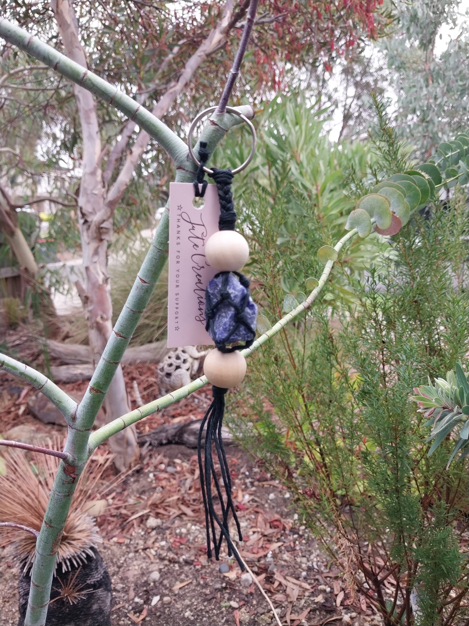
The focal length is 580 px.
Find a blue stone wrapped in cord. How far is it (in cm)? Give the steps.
Position in the image: (230, 310)
Edges: (226, 272), (232, 342)
Size in the image = √((232 − 226)² + (342 − 272)²) = 70 px
Actual size ≈ 3.2 cm
Depth = focal length × actual size / size in the image = 580 × 3.2 / 70 = 26.5 cm
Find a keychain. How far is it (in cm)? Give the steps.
Position in the image: (225, 335)
Edges: (219, 557), (228, 109)
Size in the image = √((228 − 219)² + (557 − 109)²) = 448 px
Actual size ≈ 20.6 cm
Depth = focal length × actual size / size in the image = 580 × 20.6 / 448 = 26.7 cm
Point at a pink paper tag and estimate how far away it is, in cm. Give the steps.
Position in the image: (189, 264)
Edges: (185, 344), (191, 183)
Size in the image = √((191 − 185)² + (344 − 183)²) = 161 px
Actual size ≈ 7.8 cm
Depth = focal length × actual size / size in the image = 580 × 7.8 / 161 = 28.1 cm
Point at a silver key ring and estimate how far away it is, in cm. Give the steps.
Position in the image: (229, 111)
Edges: (188, 133), (256, 142)
Size in the image = √((256 − 188)² + (142 − 133)²) = 69 px
Actual size ≈ 3.2 cm
Depth = focal length × actual size / size in the image = 580 × 3.2 / 69 = 26.9 cm
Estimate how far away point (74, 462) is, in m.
0.30
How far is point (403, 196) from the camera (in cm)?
32.2
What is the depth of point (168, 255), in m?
0.27
